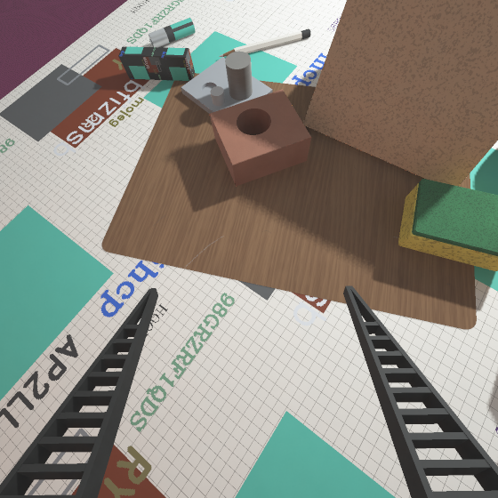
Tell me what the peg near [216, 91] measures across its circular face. ~0.016 m
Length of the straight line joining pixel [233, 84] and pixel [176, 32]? ~0.157 m
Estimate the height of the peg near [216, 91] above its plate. ~0.014 m
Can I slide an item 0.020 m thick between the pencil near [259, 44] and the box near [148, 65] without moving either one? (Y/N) Y
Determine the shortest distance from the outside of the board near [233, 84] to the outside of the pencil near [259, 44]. ~0.007 m
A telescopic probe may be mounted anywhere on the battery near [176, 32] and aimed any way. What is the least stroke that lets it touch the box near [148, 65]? ~0.040 m
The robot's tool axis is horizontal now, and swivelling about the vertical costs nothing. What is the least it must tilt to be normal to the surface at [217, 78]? ~89°
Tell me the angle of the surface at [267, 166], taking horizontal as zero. ~90°
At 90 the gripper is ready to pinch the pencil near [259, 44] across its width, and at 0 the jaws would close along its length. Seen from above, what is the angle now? ~16°
